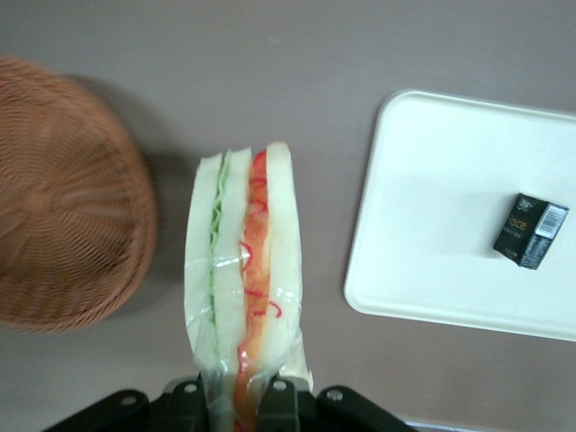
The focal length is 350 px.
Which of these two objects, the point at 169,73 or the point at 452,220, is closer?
the point at 169,73

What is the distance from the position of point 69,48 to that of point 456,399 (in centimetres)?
64.3

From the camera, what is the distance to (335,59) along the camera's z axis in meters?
0.370

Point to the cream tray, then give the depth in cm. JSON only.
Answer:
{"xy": [432, 207], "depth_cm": 40.9}

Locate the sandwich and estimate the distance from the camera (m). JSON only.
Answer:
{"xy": [244, 271], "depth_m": 0.138}

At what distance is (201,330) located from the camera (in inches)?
5.12

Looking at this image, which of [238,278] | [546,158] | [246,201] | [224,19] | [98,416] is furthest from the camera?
[546,158]

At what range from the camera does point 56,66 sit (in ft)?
1.225

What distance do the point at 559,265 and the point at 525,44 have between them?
10.32 inches

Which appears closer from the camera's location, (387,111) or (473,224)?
(387,111)

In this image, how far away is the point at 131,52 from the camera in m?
0.370

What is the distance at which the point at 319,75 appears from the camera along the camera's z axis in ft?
1.226

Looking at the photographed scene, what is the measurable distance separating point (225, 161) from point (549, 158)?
0.394 meters

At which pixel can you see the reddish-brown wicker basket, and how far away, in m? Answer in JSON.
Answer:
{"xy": [63, 199], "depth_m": 0.393}

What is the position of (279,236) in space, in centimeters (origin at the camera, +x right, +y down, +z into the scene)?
(-0.5, 0.7, 14.8)

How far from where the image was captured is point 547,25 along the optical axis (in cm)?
35.8

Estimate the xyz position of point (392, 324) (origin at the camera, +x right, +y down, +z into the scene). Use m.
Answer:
(0.132, 0.135, 0.451)

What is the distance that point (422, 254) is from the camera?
42.4cm

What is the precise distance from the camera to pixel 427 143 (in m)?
0.390

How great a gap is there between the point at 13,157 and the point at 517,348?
655 millimetres
